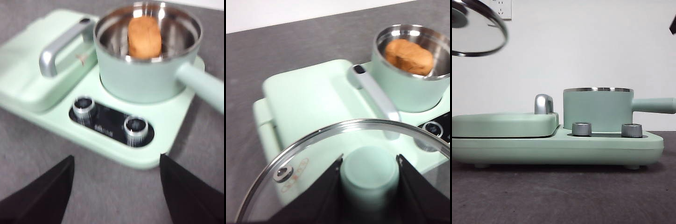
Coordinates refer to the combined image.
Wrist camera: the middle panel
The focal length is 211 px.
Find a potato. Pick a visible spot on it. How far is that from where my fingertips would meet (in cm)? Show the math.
Where the fingertips would meet: at (369, 155), depth ≈ 13.3 cm
Potato: at (408, 56), depth ≈ 37.8 cm
Ahead = object depth − fingertip depth = 37.8 − 13.3 = 24.5 cm
Right of the fingertips ≈ 6.9 cm
Down from the fingertips ≈ -12.7 cm
Straight-line distance = √(ahead² + right² + down²) = √(24.5² + 6.9² + (-12.7)²) = 28.4 cm
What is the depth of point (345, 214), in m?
0.103
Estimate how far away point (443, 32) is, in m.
0.704
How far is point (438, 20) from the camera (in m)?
0.750
